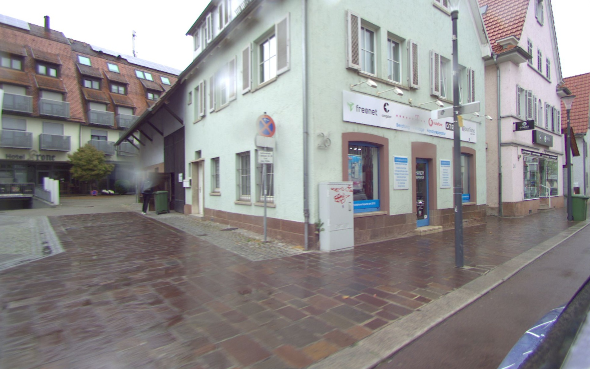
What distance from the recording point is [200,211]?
13.1m

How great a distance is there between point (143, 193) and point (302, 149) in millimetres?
10432

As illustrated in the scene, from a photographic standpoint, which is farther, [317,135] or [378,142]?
[378,142]

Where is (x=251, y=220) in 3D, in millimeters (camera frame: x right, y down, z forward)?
(-1154, 1130, 8970)

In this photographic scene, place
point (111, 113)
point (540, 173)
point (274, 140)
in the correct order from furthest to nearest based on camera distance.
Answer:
point (111, 113) → point (540, 173) → point (274, 140)

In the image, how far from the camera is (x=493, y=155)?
14706 millimetres

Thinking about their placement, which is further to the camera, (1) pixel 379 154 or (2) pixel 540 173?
(2) pixel 540 173

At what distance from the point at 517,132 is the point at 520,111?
1.08 m

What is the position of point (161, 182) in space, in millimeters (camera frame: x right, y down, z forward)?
(-6868, 88, 16203)

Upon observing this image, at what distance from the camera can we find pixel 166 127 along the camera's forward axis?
16782 millimetres

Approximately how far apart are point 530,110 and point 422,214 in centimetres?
980

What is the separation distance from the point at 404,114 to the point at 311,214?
4.19 metres

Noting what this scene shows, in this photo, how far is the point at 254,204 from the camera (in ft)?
28.8

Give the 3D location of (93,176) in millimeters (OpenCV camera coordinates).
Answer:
(-17781, -366, 27508)

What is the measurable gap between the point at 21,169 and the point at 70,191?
3.97 metres

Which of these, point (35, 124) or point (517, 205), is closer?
point (517, 205)

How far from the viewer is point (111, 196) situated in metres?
29.1

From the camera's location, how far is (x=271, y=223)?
807 cm

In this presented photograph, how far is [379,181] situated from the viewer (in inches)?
327

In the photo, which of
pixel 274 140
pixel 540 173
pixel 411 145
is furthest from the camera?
pixel 540 173

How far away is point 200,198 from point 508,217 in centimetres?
1401

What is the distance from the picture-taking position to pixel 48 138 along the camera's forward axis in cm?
2557

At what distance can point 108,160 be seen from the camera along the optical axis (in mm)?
31107
